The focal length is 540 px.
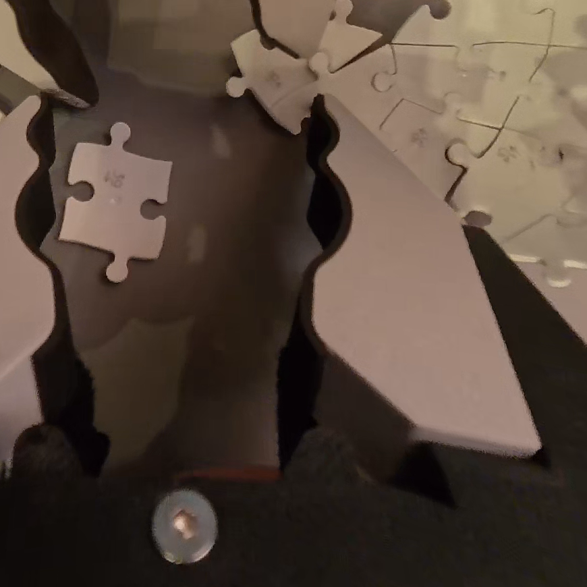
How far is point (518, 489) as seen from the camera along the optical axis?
0.228 feet

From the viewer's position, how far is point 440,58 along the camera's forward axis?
15.6cm

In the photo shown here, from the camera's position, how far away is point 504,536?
66 millimetres

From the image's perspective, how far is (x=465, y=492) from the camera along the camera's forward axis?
2.67 inches

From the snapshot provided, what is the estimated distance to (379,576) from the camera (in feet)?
0.187

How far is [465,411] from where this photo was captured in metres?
0.074

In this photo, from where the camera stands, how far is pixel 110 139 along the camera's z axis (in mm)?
138

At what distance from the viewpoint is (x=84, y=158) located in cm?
13.5
